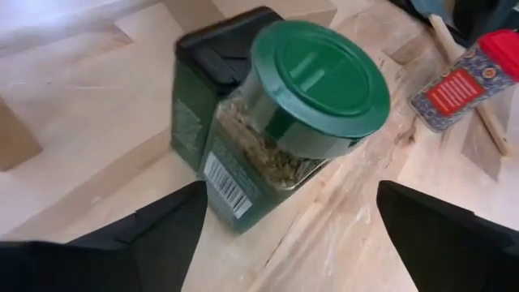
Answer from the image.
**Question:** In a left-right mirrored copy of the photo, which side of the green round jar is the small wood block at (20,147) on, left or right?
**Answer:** right

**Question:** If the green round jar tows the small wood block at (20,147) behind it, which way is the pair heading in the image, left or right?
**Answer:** right

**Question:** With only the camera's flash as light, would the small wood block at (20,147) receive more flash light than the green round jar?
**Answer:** no

